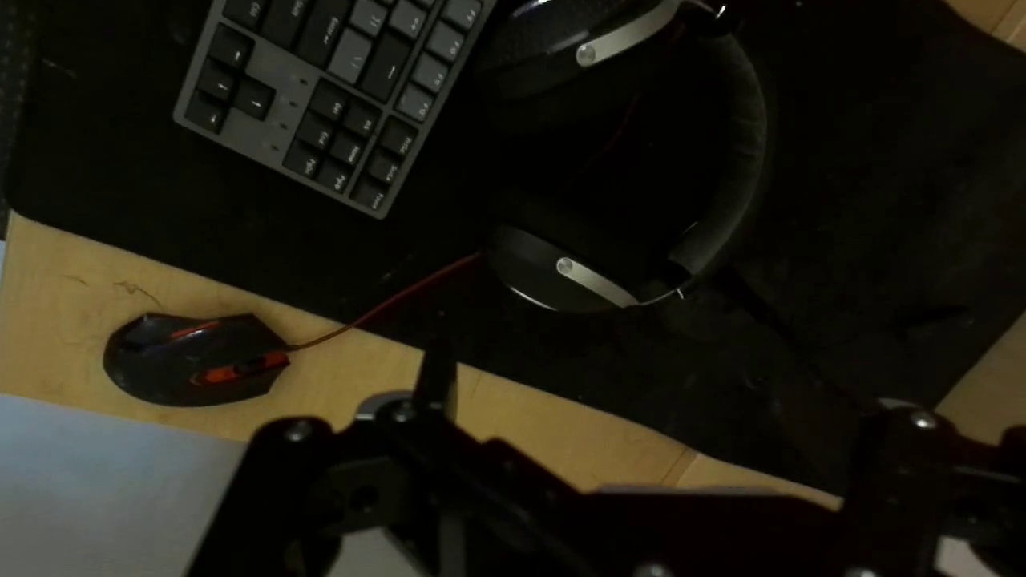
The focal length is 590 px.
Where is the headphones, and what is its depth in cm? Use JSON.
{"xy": [579, 65], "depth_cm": 28.2}
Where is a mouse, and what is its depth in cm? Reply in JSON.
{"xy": [183, 361], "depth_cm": 38.8}
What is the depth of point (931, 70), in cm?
43.5
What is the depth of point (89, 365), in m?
0.410
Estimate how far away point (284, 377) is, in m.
0.444
